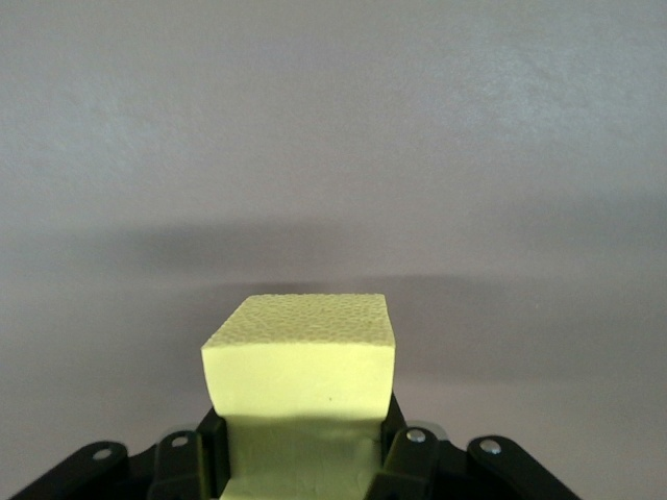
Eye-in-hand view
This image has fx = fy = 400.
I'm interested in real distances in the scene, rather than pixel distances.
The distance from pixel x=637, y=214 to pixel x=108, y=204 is 0.320 m.
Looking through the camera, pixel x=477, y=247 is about 0.244 m away.
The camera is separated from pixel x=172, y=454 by 0.106 m.
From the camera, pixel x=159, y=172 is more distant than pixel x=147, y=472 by 0.142 m.
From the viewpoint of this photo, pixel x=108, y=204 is 0.253 m away.
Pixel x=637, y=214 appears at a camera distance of 0.233 m.
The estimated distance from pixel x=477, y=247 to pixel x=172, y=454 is 0.197 m.
